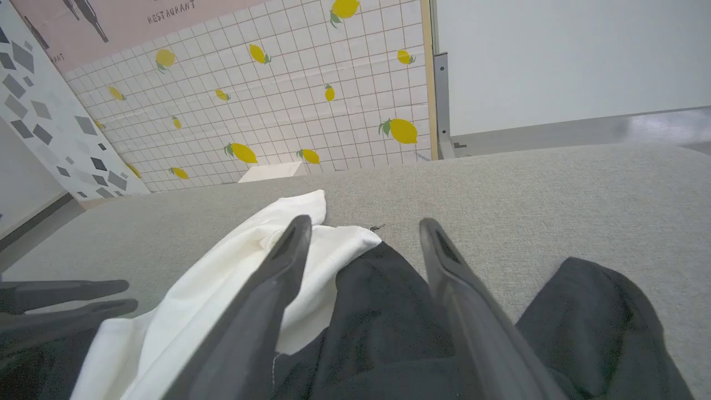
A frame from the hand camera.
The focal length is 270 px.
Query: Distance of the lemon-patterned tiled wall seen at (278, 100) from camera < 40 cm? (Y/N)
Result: N
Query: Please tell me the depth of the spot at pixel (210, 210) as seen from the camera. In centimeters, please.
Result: Roughly 40.5 cm from the viewpoint.
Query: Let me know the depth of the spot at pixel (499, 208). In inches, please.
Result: About 10.9 in from the camera.
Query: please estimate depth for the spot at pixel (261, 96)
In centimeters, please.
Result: The spot at pixel (261, 96) sits about 88.7 cm away.
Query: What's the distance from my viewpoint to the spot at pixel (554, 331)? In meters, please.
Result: I'd say 0.170 m.
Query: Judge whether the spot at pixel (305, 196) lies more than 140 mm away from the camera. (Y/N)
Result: Y
